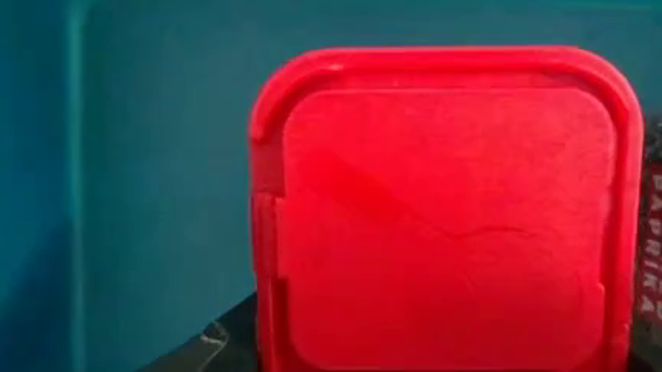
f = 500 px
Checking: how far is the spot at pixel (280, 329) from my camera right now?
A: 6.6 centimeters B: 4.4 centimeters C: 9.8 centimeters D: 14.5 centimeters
A
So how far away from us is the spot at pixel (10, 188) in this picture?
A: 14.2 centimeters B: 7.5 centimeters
A
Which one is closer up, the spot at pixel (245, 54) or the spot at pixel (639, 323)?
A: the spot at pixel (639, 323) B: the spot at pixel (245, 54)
A
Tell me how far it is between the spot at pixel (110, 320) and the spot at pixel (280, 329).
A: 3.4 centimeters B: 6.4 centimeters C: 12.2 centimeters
C
